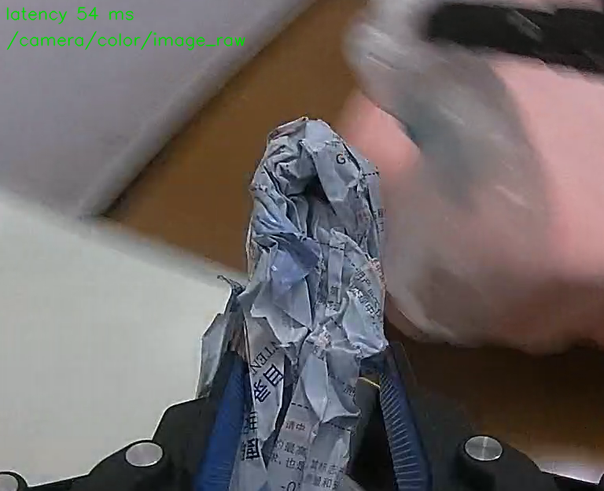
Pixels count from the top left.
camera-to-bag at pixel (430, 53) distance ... 15.5 cm
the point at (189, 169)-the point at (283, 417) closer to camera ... the point at (283, 417)
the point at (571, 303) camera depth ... 66.4 cm
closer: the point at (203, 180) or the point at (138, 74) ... the point at (138, 74)
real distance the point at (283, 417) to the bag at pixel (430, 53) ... 12.7 cm
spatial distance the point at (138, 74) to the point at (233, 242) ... 43.1 cm
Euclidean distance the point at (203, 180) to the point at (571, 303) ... 87.8 cm
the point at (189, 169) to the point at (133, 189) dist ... 15.6 cm
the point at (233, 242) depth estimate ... 106.3 cm
